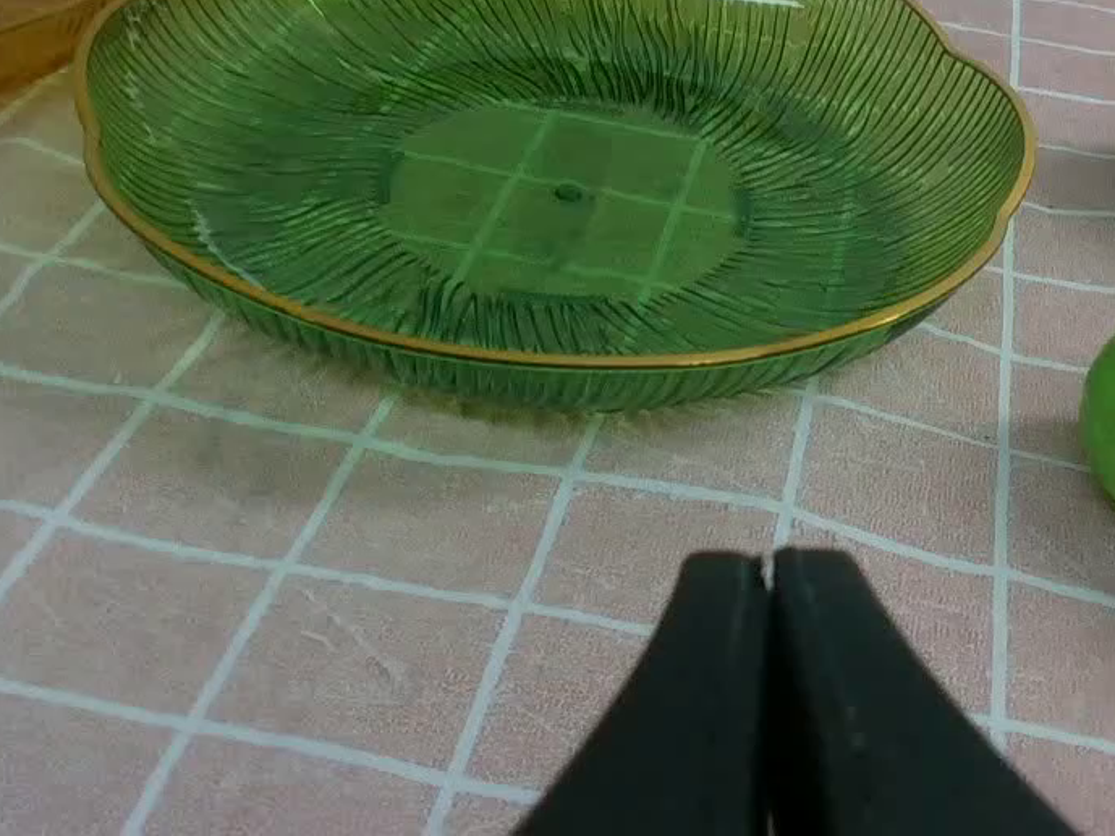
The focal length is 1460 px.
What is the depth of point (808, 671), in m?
0.094
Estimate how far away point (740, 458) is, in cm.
33.9
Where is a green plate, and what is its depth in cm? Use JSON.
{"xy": [563, 151], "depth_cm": 43.7}
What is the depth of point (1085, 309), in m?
0.408
